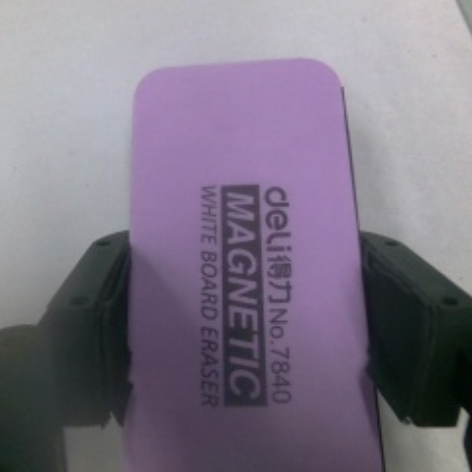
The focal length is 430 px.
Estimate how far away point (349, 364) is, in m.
0.079
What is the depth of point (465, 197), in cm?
11.9
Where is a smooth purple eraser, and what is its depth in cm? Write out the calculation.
Position in the image: (252, 402)
Edge pixels: (132, 265), (358, 265)
Size in pixels = 358 - 132 = 226 px
Physical size ~ 4.4 cm
Depth = focal length * physical size / size in pixels = 430 * 4.4 / 226 = 8.4 cm
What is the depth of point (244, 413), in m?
0.078
